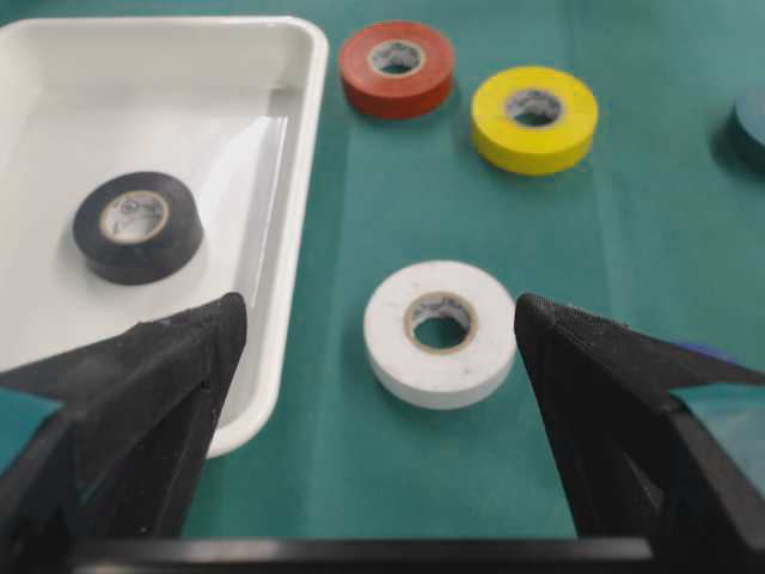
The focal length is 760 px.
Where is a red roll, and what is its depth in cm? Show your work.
Pixel: (397, 65)
Edge pixels: (341, 69), (452, 69)
Apparent size = 452 - 341 = 111 px
Actual size ≈ 7.0 cm
Depth = focal length * actual size / apparent size = 760 * 7.0 / 111 = 47.9 cm
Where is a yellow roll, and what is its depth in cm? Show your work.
Pixel: (534, 114)
Edge pixels: (472, 121), (597, 121)
Apparent size = 597 - 472 = 125 px
Actual size ≈ 7.3 cm
Depth = focal length * actual size / apparent size = 760 * 7.3 / 125 = 44.4 cm
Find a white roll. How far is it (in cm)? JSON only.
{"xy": [432, 377], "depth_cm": 35.7}
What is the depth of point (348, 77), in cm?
47.8
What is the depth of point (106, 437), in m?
0.098
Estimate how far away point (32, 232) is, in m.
0.441
